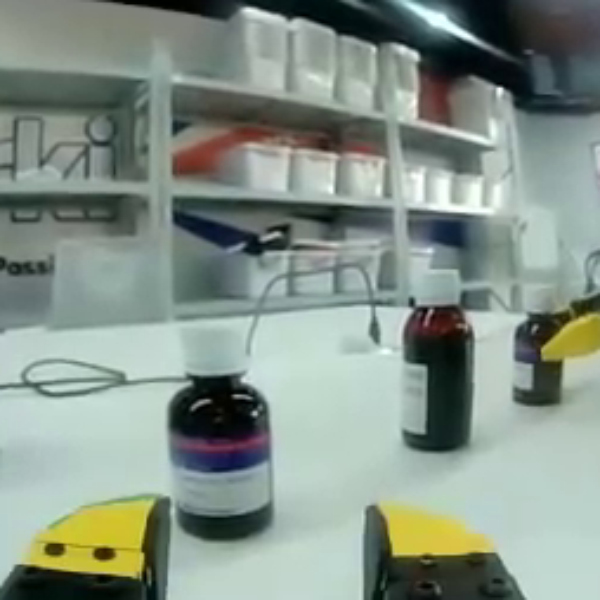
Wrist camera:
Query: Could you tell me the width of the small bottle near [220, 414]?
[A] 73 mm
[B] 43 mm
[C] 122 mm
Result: B
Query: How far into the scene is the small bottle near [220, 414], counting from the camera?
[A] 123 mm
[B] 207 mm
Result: B
